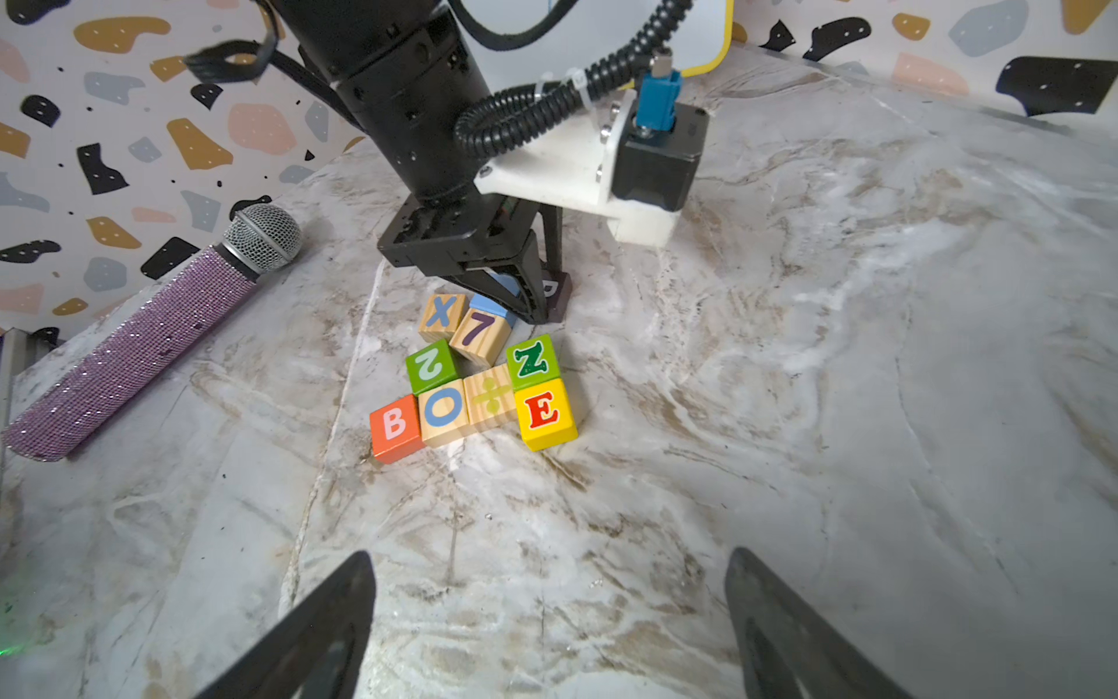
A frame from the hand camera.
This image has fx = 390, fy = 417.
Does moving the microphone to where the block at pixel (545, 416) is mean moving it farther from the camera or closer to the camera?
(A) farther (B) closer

(B)

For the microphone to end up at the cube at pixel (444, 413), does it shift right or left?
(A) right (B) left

(A)

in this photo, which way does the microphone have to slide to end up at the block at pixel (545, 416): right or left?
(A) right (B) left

(A)

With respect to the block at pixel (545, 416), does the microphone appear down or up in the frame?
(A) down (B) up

(B)

